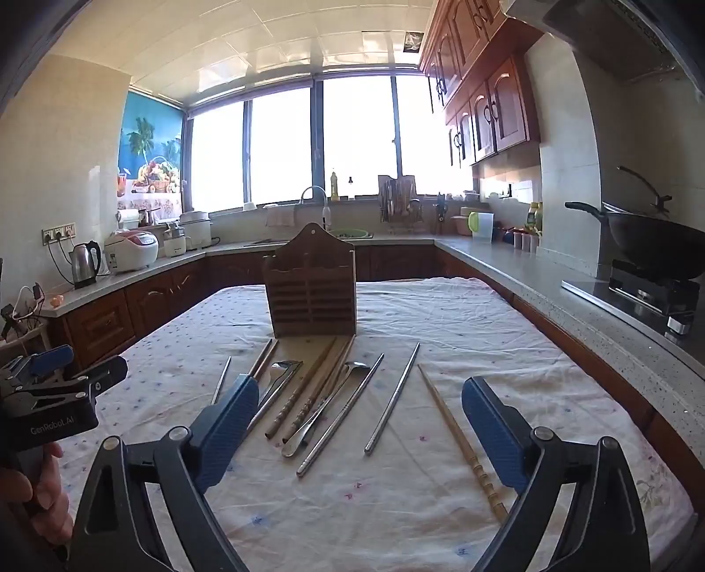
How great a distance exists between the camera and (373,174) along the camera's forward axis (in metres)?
2.029

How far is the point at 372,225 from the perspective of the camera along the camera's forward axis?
1.939 m

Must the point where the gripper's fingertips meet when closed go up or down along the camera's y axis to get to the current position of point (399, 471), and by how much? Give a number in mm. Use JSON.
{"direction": "down", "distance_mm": 102}

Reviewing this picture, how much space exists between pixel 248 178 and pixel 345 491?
2477 millimetres

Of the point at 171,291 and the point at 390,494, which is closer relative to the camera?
the point at 390,494

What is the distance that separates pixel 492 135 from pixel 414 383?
1.274 meters

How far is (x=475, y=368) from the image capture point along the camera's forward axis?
12.74 inches

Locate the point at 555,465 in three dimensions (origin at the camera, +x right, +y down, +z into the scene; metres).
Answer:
(0.051, 0.043, 0.047)

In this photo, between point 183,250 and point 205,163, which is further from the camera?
point 205,163

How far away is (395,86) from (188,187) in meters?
2.116

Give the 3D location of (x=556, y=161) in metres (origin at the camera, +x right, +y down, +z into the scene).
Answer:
(0.687, -0.489, 0.656)

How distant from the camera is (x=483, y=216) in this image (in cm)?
124.8

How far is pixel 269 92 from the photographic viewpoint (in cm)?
178.9

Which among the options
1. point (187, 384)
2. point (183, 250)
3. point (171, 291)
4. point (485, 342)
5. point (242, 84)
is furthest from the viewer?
point (242, 84)

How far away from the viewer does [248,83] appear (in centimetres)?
173.3

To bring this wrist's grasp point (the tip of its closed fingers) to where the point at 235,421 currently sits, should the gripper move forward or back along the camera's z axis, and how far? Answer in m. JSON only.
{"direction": "back", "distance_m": 0.051}

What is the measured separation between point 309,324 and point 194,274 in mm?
1383

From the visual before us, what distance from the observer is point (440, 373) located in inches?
12.75

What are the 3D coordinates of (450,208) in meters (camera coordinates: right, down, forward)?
(0.669, -0.675, 1.801)

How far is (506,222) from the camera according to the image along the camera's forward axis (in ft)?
5.153

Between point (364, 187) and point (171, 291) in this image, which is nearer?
point (171, 291)

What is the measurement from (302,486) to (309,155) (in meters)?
2.333

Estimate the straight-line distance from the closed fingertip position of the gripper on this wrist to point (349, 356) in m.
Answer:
0.255

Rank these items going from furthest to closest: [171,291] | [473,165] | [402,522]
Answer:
1. [473,165]
2. [171,291]
3. [402,522]

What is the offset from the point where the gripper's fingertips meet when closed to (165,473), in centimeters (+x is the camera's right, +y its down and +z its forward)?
(-4.9, 0.6, -8.6)

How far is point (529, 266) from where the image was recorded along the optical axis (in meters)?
0.685

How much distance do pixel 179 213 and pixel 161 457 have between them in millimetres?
2721
